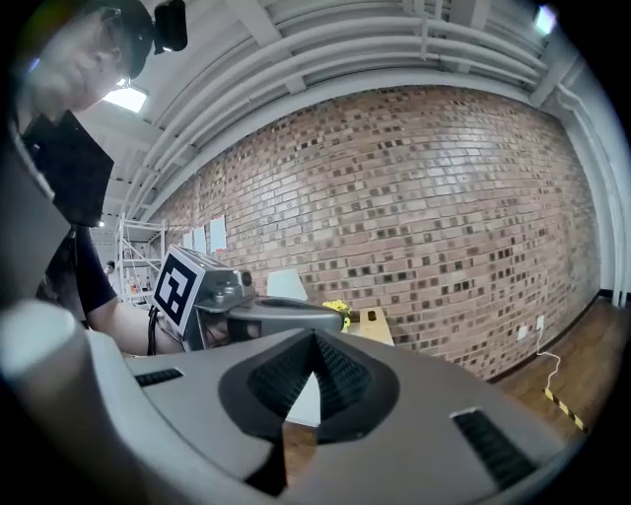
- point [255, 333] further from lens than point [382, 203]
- Nope.
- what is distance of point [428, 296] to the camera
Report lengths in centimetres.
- Around 66.9 cm.
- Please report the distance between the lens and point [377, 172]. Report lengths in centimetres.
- Around 76.9 cm.
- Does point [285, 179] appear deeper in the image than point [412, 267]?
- Yep.
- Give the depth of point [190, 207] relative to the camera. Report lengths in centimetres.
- Around 133.6 cm.
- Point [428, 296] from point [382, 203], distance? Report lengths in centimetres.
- Around 57.0 cm.
